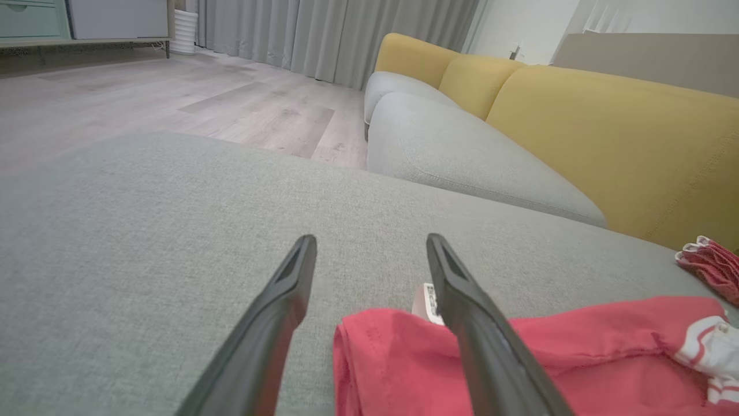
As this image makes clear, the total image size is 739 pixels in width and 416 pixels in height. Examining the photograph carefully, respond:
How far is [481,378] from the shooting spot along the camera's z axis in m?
0.06

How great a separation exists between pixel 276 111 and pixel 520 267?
1861mm

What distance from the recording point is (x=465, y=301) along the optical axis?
0.249 ft

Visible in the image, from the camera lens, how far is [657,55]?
0.96 metres

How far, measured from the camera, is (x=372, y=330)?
154 millimetres

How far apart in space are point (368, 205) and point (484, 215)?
16.2cm

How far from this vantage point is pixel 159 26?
6.802ft

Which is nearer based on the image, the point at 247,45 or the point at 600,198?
the point at 600,198

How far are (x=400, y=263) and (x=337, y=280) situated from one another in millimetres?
59

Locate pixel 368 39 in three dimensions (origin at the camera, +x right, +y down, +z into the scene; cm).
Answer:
(-1.0, -206.7, 317.2)

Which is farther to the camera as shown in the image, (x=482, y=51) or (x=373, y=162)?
(x=482, y=51)

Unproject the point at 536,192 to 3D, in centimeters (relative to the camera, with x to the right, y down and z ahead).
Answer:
(38.3, -6.6, 64.2)

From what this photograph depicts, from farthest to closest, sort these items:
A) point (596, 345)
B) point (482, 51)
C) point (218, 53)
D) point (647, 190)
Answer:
point (218, 53)
point (482, 51)
point (647, 190)
point (596, 345)

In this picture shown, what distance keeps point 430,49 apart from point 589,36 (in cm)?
140.0

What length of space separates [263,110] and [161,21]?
1.31 meters

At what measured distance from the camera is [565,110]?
98.0cm

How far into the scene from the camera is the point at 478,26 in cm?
283.6

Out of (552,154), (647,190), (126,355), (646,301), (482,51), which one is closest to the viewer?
(126,355)

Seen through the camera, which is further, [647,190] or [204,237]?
[647,190]

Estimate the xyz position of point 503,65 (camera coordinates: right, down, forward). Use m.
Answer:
(0.751, -0.874, 1.557)

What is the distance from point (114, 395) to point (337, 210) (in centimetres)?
20.3

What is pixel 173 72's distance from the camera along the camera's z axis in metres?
1.98

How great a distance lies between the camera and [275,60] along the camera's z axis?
3.27 meters
